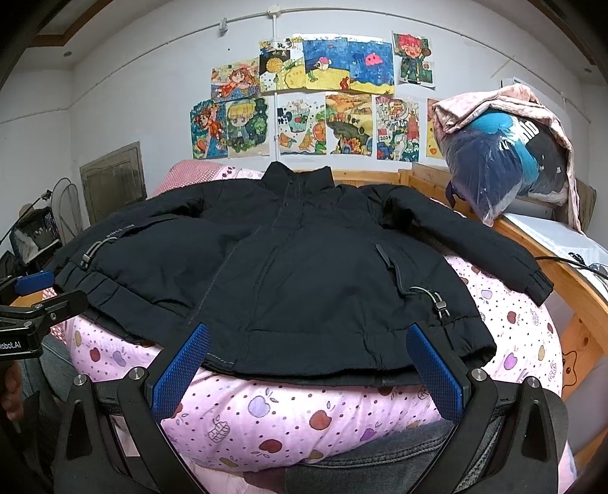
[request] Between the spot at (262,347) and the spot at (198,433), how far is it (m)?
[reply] Around 0.101 m.
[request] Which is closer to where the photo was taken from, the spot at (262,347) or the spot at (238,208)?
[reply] The spot at (262,347), I think.
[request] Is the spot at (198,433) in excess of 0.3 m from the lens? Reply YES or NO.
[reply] NO
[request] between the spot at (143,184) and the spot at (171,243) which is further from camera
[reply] That's the spot at (143,184).
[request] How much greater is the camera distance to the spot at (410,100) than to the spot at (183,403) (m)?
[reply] Something like 0.845 m.
